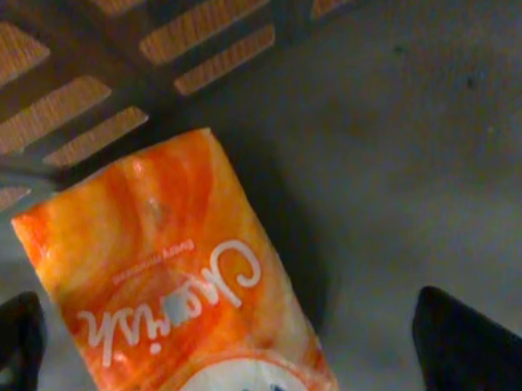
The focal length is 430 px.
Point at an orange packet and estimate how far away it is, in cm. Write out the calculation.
Position in the image: (166, 267)
Endpoints: (82, 355), (277, 254)
Span in pixels = sqrt((277 - 82)^2 + (355 - 254)^2) = 220 px
Actual span ≈ 4.4 cm
Depth = focal length * actual span / span in pixels = 430 * 4.4 / 220 = 8.6 cm
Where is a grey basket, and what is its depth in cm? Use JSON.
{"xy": [470, 120], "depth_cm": 11.7}
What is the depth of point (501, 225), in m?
0.116
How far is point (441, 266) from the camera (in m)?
0.117
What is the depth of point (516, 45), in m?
0.114
